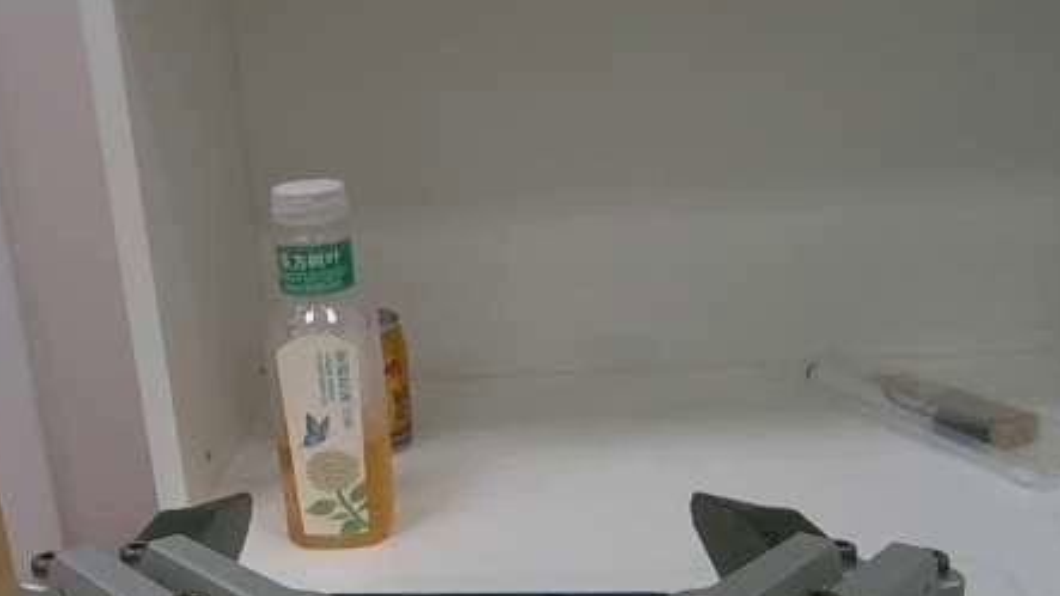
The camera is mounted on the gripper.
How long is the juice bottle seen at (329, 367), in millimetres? About 204 millimeters.
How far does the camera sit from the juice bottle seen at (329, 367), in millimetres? About 499 millimeters.
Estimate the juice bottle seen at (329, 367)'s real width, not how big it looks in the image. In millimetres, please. About 57 millimeters.
